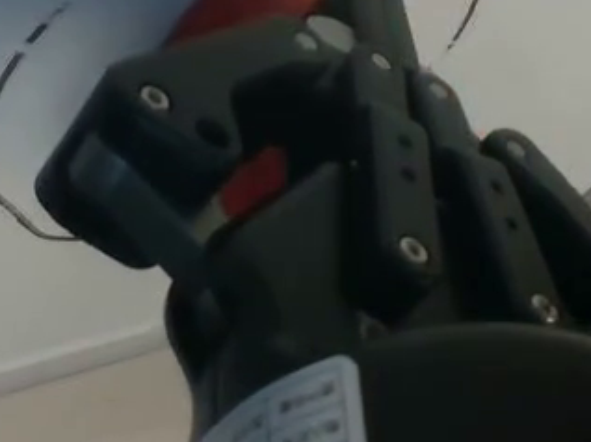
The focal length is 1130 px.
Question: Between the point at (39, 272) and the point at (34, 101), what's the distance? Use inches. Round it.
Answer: ~4 in

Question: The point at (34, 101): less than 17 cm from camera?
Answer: No

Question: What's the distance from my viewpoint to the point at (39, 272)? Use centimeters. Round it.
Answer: ~35 cm

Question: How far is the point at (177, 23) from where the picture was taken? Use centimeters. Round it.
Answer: ~26 cm

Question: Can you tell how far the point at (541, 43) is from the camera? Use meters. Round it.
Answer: ~0.36 m

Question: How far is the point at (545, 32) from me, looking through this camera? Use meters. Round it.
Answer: ~0.35 m

